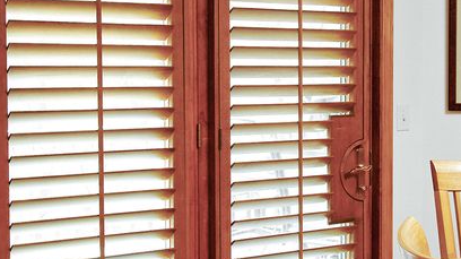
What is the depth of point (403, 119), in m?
3.90
